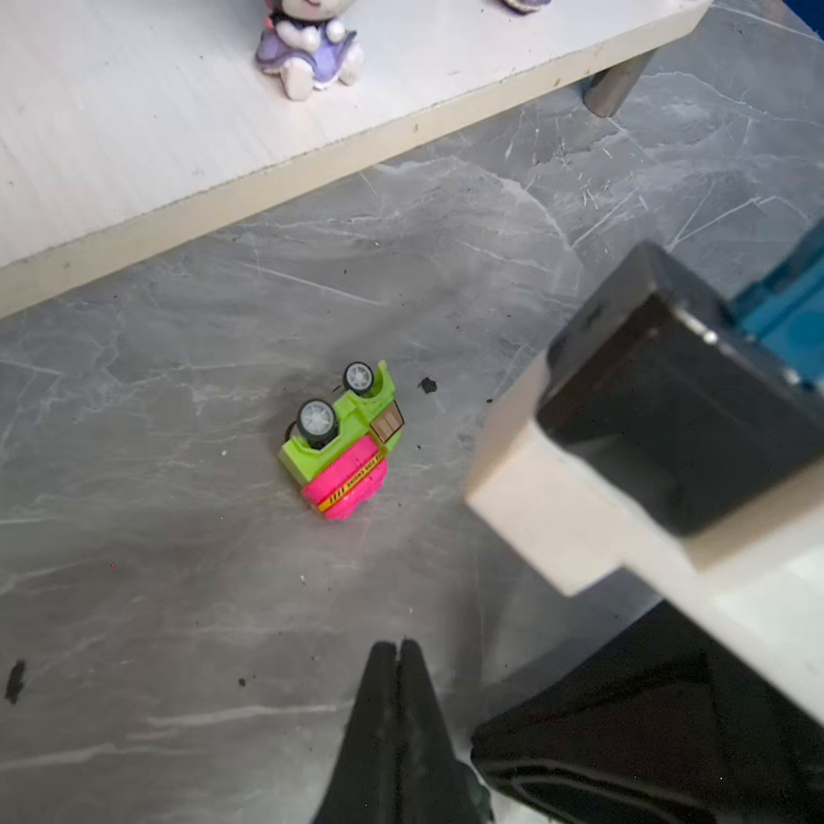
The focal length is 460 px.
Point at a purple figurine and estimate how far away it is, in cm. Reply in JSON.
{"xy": [310, 49], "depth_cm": 14.3}
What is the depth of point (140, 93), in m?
0.141
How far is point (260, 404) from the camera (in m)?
0.184
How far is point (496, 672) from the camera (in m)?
0.169
